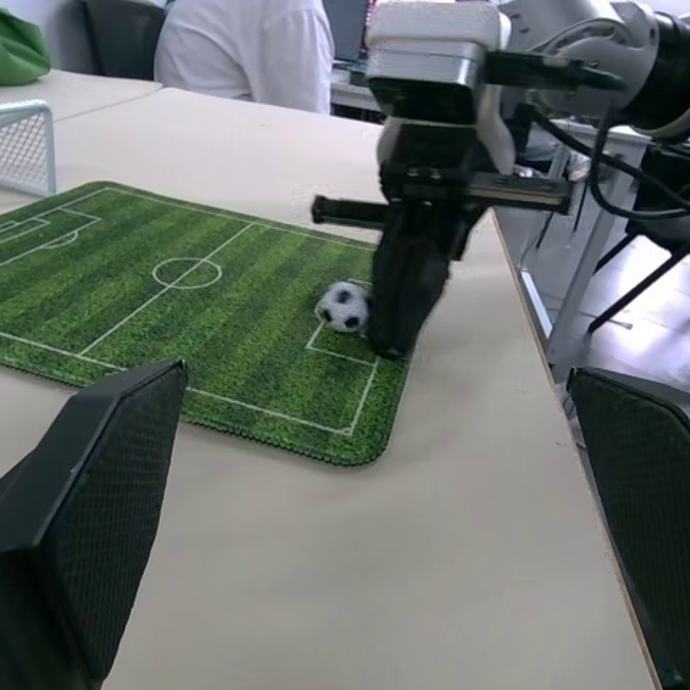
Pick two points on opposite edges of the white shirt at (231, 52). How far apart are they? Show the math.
Actual size ≈ 30.4 cm
Opposite edges: (156, 49), (332, 58)
Size in the image = √((332 − 156)² + (58 − 49)²) = 176 px
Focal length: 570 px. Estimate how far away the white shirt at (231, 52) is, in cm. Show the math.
Distance = focal length × actual size ÷ size in the image = 570 × 30.4 ÷ 176 = 98.5 cm
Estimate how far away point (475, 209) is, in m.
0.262
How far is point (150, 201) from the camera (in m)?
0.388
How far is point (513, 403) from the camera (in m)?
0.259
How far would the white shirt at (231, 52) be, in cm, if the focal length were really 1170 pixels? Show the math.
Distance = focal length × actual size ÷ size in the image = 1170 × 30.4 ÷ 176 = 202.1 cm
